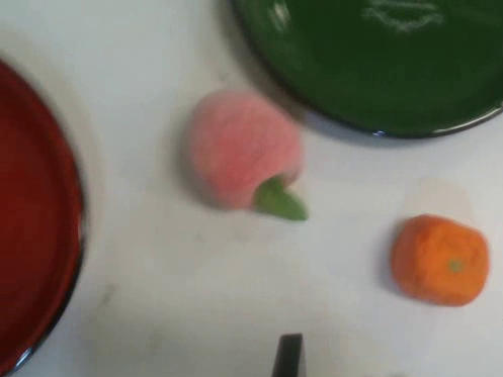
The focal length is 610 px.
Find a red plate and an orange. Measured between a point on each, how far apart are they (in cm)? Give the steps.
Red plate: at (30, 221), depth ~ 39.3 cm
Orange: at (440, 259), depth ~ 35.9 cm
Offset in the image plane ~ 25.6 cm
Depth offset = 39.3 - 35.9 = 3.4 cm
Distance = sqrt(offset in the image plane**2 + depth offset**2) = sqrt(25.6**2 + 3.4**2) = 25.8 cm
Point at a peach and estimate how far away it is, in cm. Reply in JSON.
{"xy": [244, 151], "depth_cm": 34.7}
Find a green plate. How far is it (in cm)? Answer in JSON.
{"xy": [405, 71], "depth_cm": 41.4}
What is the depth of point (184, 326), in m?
0.402
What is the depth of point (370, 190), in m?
0.413
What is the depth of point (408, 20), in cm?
41.6
